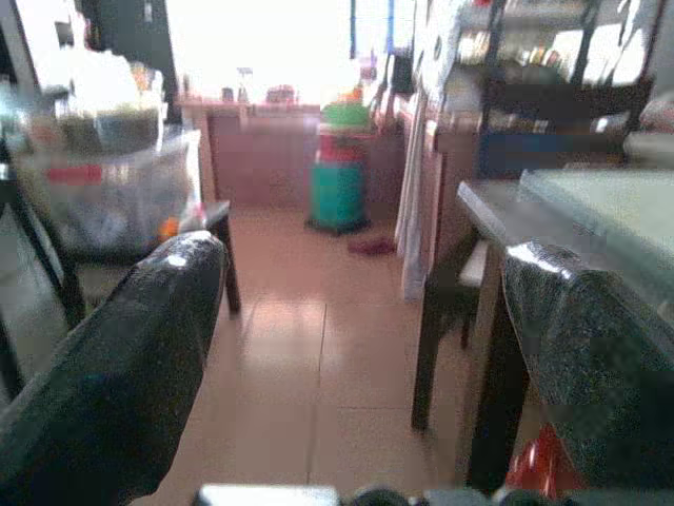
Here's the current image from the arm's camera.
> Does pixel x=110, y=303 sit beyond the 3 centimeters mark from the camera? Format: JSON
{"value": true}
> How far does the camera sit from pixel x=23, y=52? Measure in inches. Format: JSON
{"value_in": 45.6}
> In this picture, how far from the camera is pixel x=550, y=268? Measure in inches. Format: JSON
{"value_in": 3.3}
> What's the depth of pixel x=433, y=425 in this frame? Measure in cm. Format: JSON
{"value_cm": 103.9}
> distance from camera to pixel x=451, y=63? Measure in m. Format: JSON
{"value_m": 1.126}
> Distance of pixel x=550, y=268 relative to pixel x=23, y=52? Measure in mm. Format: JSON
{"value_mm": 1492}
